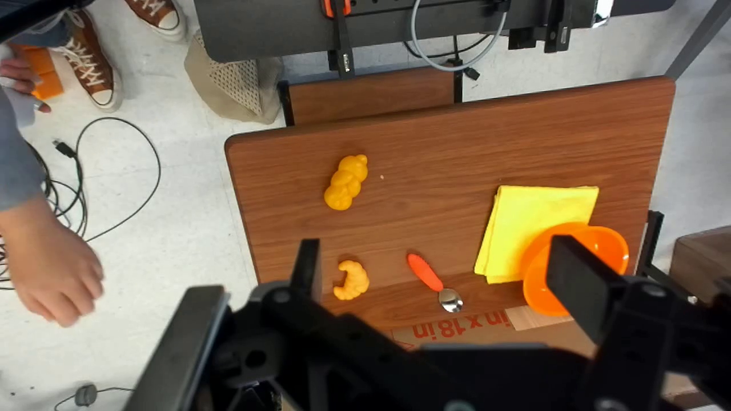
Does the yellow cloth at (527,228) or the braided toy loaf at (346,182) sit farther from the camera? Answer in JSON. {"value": "yellow cloth"}
